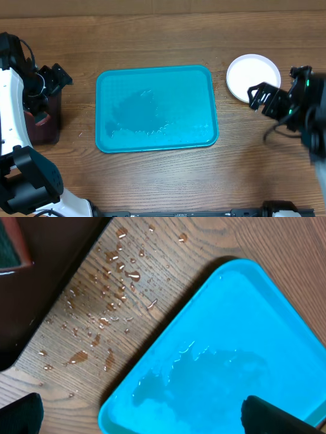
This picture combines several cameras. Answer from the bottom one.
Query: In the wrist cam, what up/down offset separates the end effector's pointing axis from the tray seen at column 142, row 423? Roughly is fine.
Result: down 0.19 m
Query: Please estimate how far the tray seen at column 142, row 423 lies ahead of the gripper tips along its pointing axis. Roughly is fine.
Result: about 0.15 m
